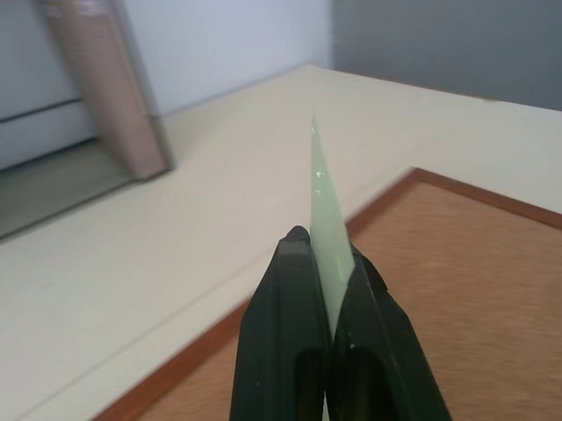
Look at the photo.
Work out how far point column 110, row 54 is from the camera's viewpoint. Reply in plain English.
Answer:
I'd say 0.333 m.
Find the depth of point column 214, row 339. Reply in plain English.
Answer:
The camera is 0.219 m from point column 214, row 339.
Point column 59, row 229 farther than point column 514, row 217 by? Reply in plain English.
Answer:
It's 0.072 m deeper.
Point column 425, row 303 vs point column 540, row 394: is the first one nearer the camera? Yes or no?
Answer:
No.
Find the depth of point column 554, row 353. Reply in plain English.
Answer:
It's about 0.187 m away.
